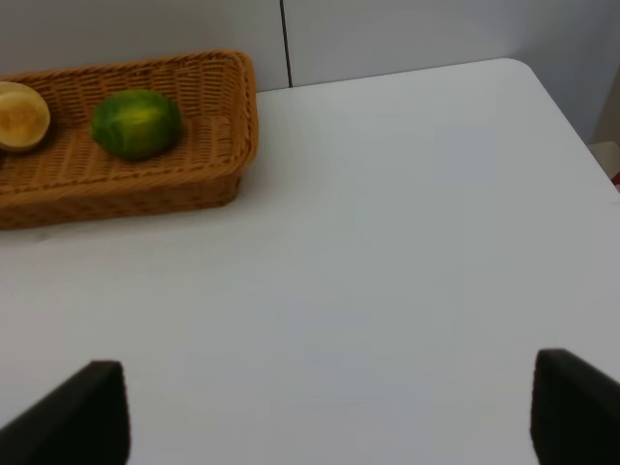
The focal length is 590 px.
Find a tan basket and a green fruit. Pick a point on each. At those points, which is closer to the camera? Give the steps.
Tan basket: pixel (68, 181), depth ≈ 49.6 cm
Green fruit: pixel (137, 123), depth ≈ 54.6 cm
Depths: 49.6 < 54.6
Answer: tan basket
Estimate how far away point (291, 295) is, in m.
0.47
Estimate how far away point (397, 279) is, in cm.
47.1
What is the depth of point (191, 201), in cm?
52.8
